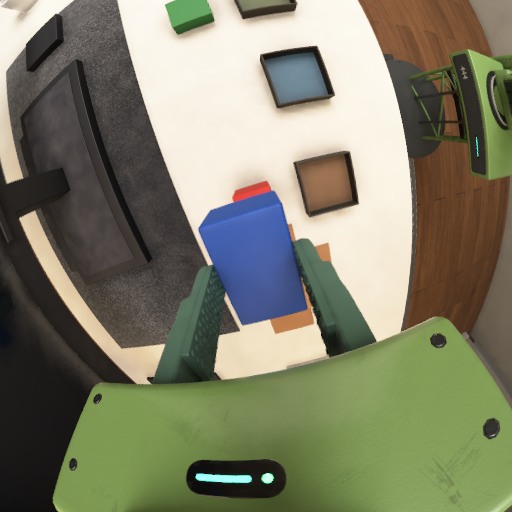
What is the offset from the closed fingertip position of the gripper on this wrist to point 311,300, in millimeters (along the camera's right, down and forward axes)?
(24, 17, -52)

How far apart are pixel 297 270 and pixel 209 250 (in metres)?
0.055

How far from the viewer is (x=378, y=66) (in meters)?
0.236

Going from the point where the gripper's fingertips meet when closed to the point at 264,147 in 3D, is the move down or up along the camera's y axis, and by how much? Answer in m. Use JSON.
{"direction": "up", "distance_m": 0.171}

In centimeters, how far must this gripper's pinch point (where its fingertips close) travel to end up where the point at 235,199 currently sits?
17.3

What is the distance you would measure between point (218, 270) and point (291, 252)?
0.150 feet

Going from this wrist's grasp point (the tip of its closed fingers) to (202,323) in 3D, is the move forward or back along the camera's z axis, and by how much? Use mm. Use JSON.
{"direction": "back", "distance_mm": 53}

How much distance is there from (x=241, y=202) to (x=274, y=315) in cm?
8.1

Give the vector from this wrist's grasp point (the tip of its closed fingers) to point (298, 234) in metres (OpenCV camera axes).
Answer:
(0.074, -0.040, 0.235)

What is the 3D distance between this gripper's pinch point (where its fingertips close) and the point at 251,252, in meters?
0.019

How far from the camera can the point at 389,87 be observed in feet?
0.831

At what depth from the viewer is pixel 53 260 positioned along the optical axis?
0.394m

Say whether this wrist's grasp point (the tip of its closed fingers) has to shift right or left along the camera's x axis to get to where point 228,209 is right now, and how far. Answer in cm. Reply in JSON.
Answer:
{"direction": "left", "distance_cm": 1.8}

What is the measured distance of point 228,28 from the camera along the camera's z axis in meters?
0.213

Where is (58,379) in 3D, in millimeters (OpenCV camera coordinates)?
(-274, 171, 182)

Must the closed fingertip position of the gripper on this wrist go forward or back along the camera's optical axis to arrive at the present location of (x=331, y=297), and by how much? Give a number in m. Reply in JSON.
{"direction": "back", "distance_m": 0.069}

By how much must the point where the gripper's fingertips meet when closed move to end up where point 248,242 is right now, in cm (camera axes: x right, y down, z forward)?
(-0.5, -1.0, -2.1)

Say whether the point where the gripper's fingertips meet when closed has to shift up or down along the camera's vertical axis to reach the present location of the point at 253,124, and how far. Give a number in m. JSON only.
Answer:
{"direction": "up", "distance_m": 0.204}

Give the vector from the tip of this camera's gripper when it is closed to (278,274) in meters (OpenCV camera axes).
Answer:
(0.013, 0.009, -0.011)

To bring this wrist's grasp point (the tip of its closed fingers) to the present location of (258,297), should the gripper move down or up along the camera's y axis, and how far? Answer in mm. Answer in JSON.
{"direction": "down", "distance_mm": 25}
